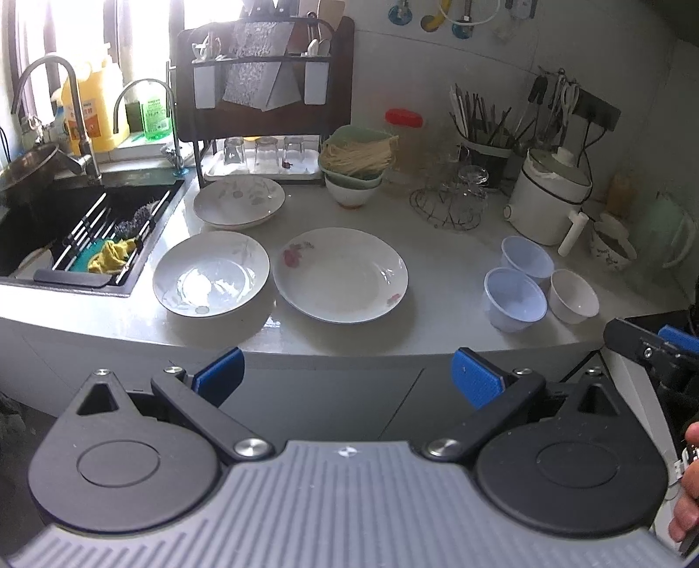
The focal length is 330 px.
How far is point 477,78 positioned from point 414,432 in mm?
902

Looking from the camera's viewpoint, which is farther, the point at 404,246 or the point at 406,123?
the point at 406,123

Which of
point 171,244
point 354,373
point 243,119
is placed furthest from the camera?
point 243,119

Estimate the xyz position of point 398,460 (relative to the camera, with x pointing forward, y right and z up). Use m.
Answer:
(0.056, 0.010, -0.036)

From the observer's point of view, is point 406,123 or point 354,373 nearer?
point 354,373

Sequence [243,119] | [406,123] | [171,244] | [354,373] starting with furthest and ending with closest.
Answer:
1. [406,123]
2. [243,119]
3. [171,244]
4. [354,373]

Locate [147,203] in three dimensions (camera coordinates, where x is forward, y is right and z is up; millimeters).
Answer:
(696, -500, 176)

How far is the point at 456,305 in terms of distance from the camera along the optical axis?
0.504m

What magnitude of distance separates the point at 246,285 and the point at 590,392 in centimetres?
45.7

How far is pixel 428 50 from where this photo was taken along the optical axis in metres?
0.631

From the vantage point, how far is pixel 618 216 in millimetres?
895

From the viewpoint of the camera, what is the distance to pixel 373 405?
1.889 feet

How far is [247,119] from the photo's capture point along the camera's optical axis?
24.35 inches

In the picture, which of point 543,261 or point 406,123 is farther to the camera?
point 406,123

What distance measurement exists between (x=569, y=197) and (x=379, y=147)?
420 mm

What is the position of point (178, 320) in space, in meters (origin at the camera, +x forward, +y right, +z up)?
(0.422, -0.243, -0.068)

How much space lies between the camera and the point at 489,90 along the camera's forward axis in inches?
27.25

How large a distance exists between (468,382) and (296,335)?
13.13 inches

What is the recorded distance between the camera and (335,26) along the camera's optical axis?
512 millimetres

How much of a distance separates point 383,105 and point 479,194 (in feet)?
1.100

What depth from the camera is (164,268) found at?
454 millimetres

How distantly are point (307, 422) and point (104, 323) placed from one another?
426 mm

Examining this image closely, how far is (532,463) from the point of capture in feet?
0.158
